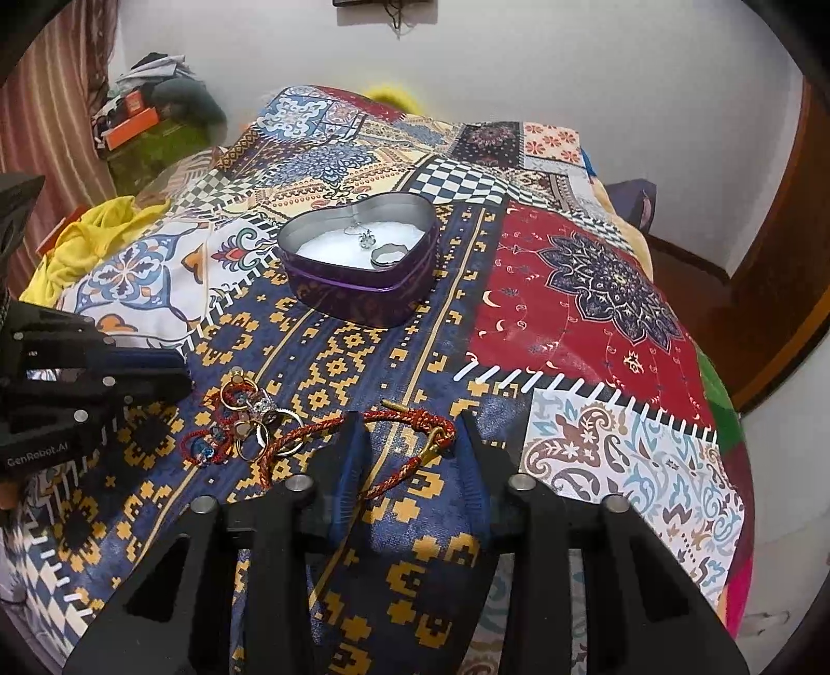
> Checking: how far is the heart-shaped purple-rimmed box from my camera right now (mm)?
151 millimetres.
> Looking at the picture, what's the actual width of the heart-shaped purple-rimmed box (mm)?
87 millimetres.
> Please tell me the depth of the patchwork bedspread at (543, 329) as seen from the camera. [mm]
154 millimetres.
